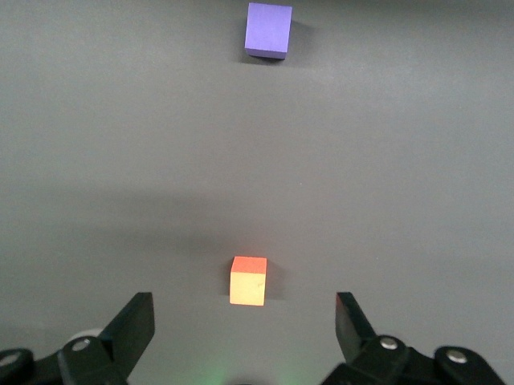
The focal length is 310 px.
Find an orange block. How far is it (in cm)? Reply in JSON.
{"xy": [247, 281], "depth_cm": 53.8}
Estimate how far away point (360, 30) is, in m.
0.486
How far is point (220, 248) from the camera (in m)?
0.586
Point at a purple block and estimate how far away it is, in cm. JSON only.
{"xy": [267, 30], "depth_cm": 44.1}
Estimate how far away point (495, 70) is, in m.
0.492
